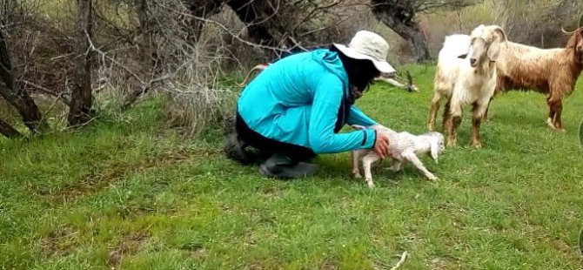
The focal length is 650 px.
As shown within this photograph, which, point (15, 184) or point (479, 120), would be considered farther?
point (479, 120)

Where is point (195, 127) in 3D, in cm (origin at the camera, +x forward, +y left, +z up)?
(690, 101, 8)

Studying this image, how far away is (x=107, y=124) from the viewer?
712cm

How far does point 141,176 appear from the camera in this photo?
18.2 ft

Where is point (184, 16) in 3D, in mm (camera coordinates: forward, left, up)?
(7906, 1298, 1424)

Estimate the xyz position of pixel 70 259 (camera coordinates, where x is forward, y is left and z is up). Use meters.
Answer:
(4.07, 1.37, -0.77)

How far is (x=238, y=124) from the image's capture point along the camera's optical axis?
19.5 feet

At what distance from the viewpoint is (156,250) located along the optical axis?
4238mm

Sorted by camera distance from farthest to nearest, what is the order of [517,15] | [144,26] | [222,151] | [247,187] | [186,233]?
1. [517,15]
2. [144,26]
3. [222,151]
4. [247,187]
5. [186,233]

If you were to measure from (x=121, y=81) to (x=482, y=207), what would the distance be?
434 cm

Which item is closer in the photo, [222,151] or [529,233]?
[529,233]

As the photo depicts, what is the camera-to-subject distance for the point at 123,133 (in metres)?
6.88

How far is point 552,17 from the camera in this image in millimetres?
19016

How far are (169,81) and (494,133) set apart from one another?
4.14 meters

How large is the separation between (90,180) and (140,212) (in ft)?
3.04

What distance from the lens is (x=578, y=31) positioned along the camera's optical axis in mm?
9047

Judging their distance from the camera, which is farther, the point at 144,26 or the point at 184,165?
the point at 144,26

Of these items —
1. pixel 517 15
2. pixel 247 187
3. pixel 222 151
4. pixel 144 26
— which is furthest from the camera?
pixel 517 15

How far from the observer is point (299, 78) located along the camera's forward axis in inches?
212

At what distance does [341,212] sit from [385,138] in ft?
3.42

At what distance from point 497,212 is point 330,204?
1.30 m

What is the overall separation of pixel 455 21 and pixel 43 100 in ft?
46.7

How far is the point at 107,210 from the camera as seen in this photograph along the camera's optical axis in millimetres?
4863
